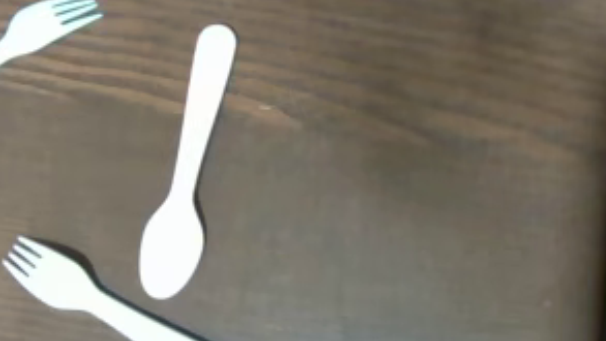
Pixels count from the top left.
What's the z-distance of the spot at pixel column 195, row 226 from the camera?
15.1 inches.

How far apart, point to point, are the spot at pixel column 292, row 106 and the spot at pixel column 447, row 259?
4.9 inches.

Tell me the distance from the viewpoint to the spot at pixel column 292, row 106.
15.6 inches.

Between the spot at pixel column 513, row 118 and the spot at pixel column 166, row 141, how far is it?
7.9 inches.

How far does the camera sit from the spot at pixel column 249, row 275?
14.8 inches.

